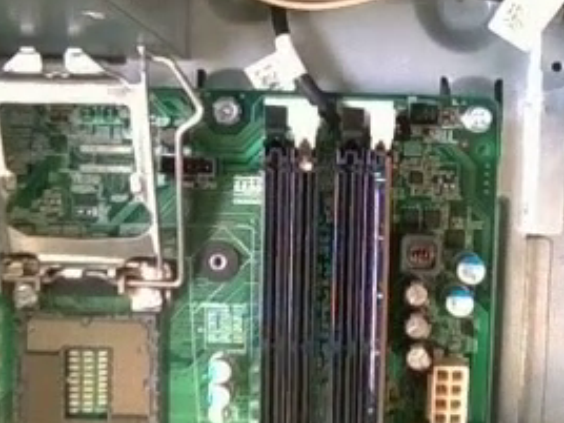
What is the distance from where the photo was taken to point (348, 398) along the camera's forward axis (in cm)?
23.8

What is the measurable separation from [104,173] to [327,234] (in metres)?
0.066

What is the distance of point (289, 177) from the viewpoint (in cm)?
23.5

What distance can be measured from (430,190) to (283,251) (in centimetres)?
4.6

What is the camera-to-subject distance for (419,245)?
0.233 m

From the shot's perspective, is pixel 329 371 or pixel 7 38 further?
pixel 329 371

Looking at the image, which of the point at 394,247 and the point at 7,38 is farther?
the point at 394,247

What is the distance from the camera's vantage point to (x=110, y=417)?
0.807 ft

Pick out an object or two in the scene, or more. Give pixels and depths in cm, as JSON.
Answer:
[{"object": "CPU socket", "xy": [93, 392], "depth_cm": 24.7}]

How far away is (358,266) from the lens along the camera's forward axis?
23.5 centimetres

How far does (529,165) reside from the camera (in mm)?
244

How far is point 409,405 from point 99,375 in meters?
0.091

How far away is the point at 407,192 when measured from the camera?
239mm

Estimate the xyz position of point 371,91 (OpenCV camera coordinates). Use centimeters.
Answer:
(2.7, -3.6, 24.8)

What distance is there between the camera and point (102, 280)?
24.4cm

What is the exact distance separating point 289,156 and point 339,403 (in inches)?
2.83

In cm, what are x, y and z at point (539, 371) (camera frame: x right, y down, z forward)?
(8.1, 5.0, 25.4)
